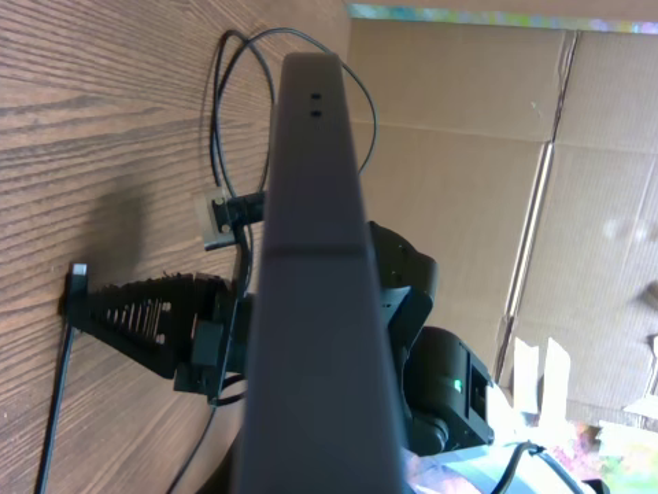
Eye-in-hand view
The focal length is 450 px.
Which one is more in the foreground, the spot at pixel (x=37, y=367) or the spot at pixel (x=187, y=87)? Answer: The spot at pixel (x=37, y=367).
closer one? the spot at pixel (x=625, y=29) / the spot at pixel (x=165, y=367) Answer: The spot at pixel (x=165, y=367).
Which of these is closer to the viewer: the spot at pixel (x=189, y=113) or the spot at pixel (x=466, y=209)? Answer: The spot at pixel (x=189, y=113).
